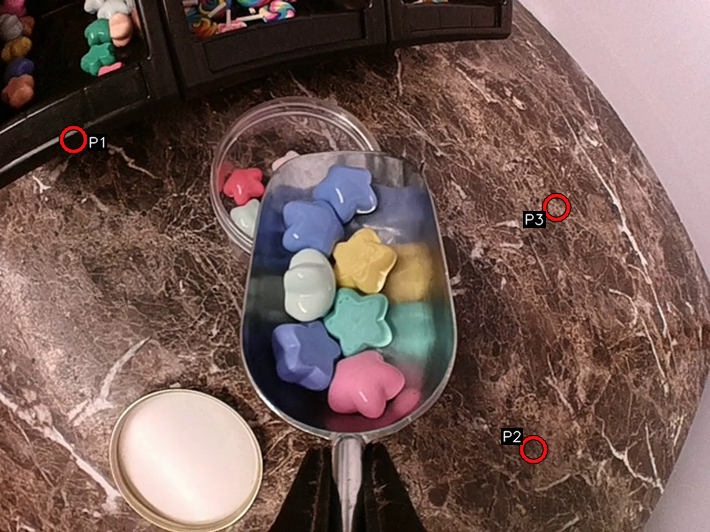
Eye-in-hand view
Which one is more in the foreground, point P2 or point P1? point P1
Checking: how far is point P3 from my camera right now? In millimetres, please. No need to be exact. 291
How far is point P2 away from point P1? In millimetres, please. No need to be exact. 351
